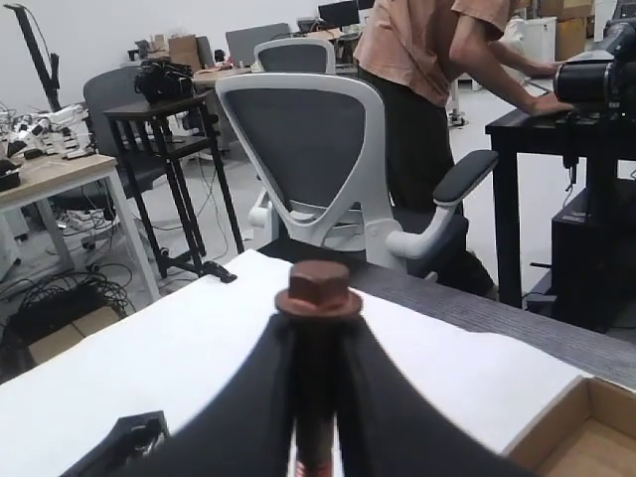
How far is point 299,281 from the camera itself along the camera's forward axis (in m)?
0.113

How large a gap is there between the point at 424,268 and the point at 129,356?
81.3 centimetres

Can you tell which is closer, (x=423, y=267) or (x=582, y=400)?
(x=582, y=400)

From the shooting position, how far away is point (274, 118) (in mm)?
1132

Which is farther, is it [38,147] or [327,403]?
[38,147]

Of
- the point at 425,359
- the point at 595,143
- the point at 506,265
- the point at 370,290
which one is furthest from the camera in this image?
the point at 506,265

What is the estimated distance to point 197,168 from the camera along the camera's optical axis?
359.6 centimetres

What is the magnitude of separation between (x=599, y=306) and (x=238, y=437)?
170.8 centimetres

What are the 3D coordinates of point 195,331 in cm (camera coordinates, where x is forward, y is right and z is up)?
(64.6, -16.4, -15.2)

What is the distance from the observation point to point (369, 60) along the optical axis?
1538 millimetres

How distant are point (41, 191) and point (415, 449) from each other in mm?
1707

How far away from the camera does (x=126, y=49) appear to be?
4233mm

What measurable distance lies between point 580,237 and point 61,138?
1.777 m

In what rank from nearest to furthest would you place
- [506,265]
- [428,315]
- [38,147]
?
[428,315] < [506,265] < [38,147]

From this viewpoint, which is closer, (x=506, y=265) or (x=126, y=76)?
(x=506, y=265)

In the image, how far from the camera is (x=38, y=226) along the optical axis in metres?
3.119

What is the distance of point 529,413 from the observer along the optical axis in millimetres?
435

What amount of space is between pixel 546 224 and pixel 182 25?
3.692 metres

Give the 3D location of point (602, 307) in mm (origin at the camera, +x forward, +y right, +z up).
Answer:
(1514, 874, -280)

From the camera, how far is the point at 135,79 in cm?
197.6

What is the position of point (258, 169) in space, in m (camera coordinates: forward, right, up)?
(1.312, -0.163, 0.127)

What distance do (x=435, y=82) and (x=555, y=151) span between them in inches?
17.23

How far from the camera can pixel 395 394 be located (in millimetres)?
82
